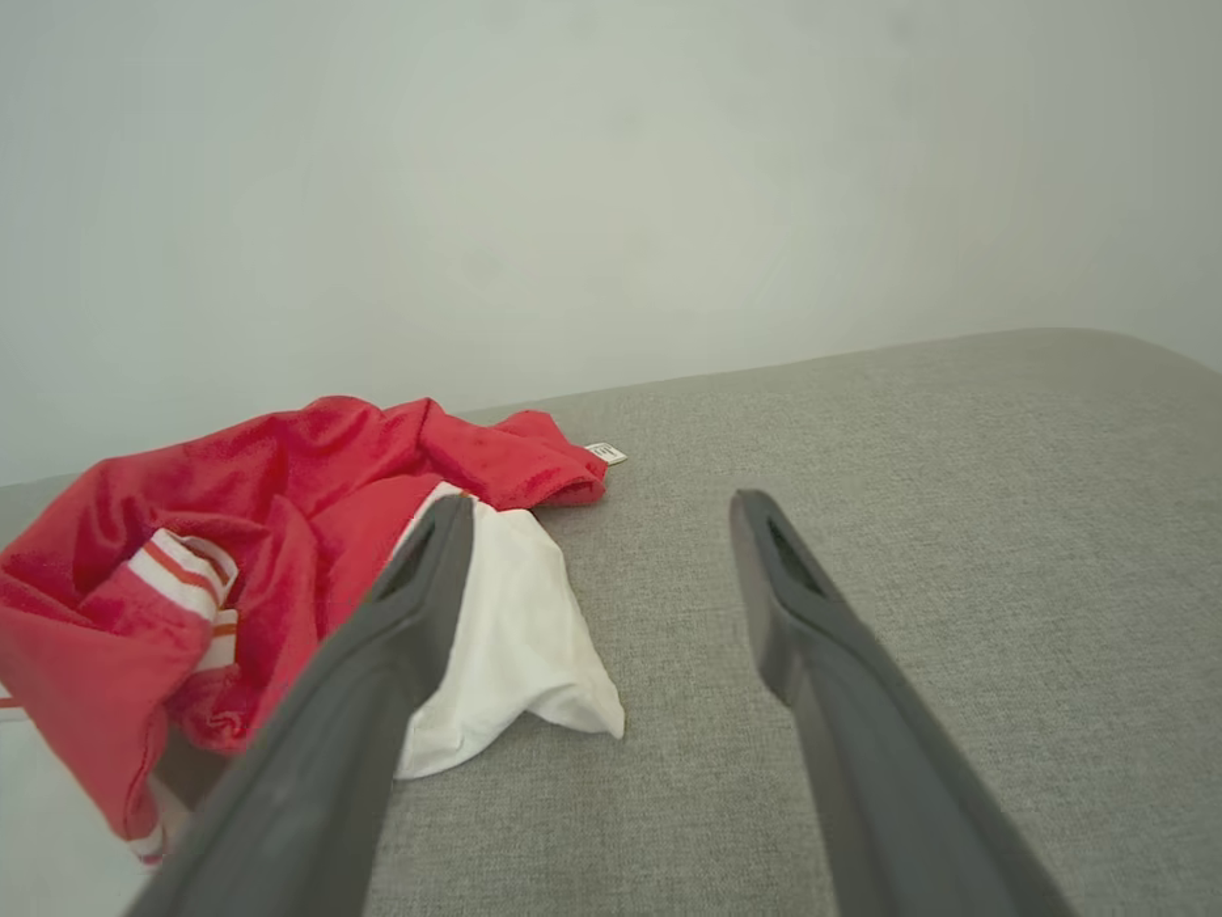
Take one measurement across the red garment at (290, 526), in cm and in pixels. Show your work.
True size ≈ 19.9 cm
Endpoints: (40, 729), (438, 407)
Apparent size = √((438 − 40)² + (729 − 407)²) = 512 px
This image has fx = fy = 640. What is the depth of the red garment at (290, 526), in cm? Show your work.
Depth = focal length × true size / apparent size = 640 × 19.9 / 512 = 24.9 cm
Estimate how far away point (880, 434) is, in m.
0.341
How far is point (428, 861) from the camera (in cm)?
18.7
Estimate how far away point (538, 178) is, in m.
0.549
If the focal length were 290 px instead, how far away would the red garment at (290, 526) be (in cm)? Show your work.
Depth = focal length × true size / apparent size = 290 × 19.9 / 512 = 11.3 cm
